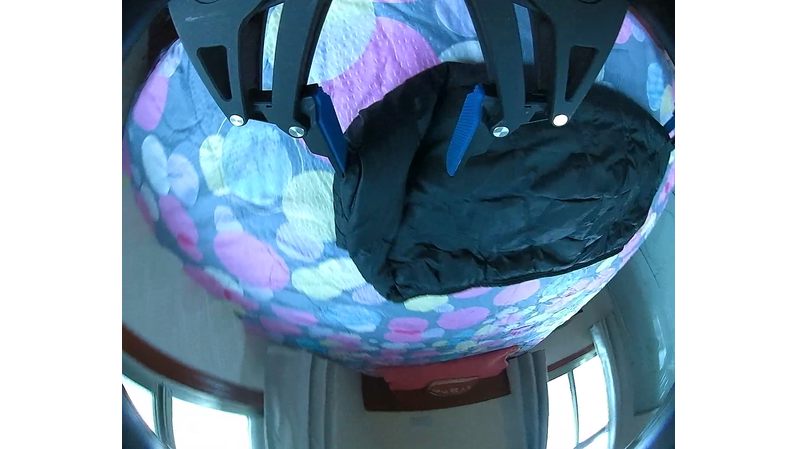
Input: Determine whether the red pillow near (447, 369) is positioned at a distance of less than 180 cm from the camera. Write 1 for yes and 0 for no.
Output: 1
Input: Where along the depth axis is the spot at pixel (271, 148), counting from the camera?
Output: Estimated at 19.0 cm.
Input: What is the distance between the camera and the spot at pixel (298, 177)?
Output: Looks like 21.9 cm.
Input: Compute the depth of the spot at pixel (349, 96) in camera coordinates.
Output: The depth is 15.8 cm.
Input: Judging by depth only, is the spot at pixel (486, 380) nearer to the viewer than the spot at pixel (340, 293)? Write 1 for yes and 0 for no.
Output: 0
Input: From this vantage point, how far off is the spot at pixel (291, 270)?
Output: 34.1 cm from the camera.
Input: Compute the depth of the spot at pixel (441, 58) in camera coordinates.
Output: Roughly 13.6 cm from the viewpoint.
